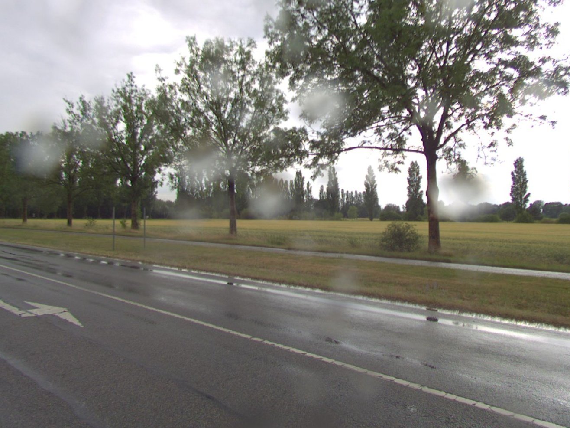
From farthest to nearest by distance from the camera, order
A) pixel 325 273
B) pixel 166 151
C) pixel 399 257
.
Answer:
pixel 166 151 > pixel 399 257 > pixel 325 273

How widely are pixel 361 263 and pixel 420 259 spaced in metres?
3.75

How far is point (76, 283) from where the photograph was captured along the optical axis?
9.72m

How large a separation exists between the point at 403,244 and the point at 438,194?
283 centimetres

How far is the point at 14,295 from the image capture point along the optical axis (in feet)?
26.2

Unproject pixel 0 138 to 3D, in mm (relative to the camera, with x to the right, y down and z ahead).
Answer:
(-41306, -10775, 64808)

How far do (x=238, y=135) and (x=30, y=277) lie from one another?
56.1ft

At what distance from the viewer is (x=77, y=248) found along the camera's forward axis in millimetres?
22345

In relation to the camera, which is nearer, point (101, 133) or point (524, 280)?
point (524, 280)

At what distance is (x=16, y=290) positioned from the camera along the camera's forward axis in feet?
28.1

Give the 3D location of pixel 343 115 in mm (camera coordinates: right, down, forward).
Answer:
(1823, -2955, 13241)

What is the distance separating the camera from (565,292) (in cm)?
886

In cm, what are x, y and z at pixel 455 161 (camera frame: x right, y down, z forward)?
(796, -234, 1963)

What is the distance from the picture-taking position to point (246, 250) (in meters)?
21.2

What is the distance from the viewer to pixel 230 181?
27.5 metres

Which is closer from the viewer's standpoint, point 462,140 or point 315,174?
point 462,140

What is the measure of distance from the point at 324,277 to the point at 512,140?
13.4m

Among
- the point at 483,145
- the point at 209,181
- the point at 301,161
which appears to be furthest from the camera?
the point at 209,181

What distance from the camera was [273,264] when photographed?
1432 cm

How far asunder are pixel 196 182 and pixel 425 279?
852 inches

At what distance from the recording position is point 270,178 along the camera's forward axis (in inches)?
1118

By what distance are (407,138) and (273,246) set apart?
8687 millimetres

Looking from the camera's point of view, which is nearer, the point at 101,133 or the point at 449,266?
the point at 449,266
